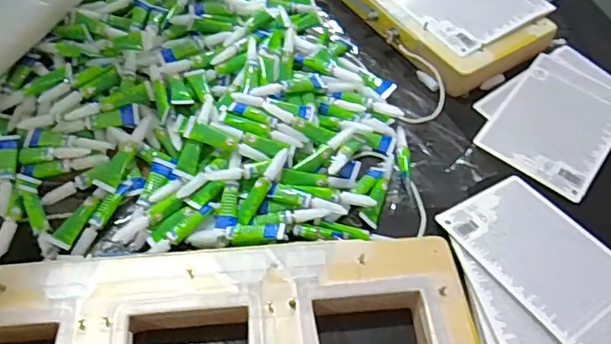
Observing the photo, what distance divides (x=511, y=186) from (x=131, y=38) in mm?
410

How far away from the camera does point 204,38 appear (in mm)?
577

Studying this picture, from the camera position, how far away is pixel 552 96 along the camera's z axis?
2.019 ft

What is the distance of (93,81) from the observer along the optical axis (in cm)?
53.1

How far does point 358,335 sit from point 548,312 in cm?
15.3

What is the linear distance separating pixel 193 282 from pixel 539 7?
528 millimetres

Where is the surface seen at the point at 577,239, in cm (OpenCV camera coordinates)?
(24.8, 6.0, 51.0)

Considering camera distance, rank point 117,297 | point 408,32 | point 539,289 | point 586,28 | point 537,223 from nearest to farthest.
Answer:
point 117,297
point 539,289
point 537,223
point 408,32
point 586,28

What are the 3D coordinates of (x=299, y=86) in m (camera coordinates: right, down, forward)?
(-0.006, -0.087, 0.547)

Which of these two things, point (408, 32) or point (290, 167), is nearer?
point (290, 167)

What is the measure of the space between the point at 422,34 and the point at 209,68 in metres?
0.248

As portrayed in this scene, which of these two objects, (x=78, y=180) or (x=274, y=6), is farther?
(x=274, y=6)

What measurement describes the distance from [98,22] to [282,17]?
20.3 cm

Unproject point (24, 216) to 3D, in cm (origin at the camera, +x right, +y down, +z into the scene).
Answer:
(-24.1, 3.7, 47.0)

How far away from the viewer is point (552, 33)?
2.133 feet

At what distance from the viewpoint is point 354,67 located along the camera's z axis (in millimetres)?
617

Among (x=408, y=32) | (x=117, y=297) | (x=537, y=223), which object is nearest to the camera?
(x=117, y=297)

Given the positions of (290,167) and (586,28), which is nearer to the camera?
(290,167)

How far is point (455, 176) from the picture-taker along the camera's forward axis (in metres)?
0.553

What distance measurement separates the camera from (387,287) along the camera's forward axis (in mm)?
443

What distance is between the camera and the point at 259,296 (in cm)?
42.5

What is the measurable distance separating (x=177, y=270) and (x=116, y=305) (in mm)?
50

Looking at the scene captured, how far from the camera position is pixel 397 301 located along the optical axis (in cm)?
46.6
